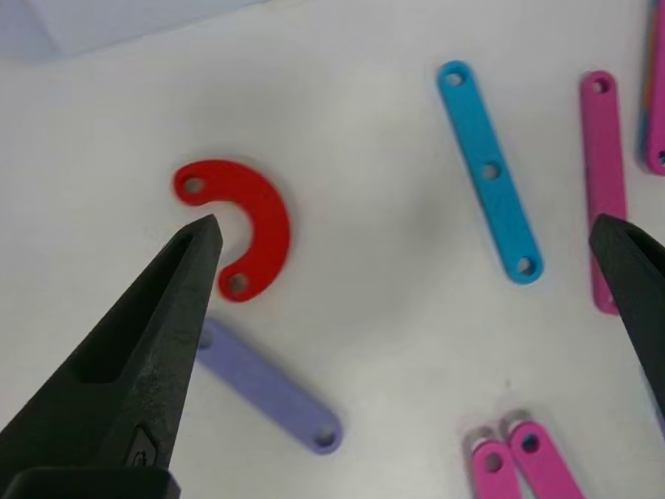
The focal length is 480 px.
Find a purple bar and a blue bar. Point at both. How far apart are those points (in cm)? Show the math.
Purple bar: pixel (268, 390), depth: about 21.6 cm
Blue bar: pixel (489, 169), depth: about 24.2 cm
Offset in the image plane: about 15.0 cm
Depth offset = 24.2 - 21.6 = 2.6 cm
Total distance = sqrt(offset in the image plane^2 + depth offset^2) = sqrt(15.0^2 + 2.6^2) = 15.2 cm
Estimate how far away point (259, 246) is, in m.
0.223
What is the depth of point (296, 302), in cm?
22.8
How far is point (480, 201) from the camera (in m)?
0.242
